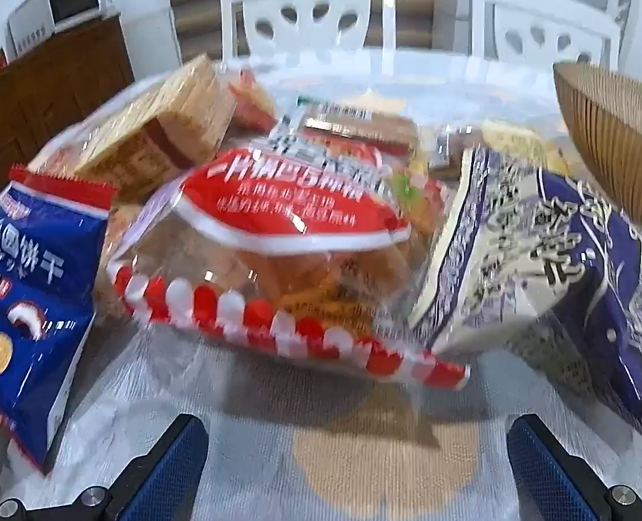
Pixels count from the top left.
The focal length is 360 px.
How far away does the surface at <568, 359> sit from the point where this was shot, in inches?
Estimated at 3.4 in.
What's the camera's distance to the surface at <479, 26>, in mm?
I'd estimate 531 mm.
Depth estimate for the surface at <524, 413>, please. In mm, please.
Roughly 89 mm from the viewpoint.
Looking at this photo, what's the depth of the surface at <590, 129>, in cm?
The surface at <590, 129> sits about 13.4 cm away.
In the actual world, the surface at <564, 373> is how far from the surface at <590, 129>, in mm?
About 127 mm.
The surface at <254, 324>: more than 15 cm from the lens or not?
No
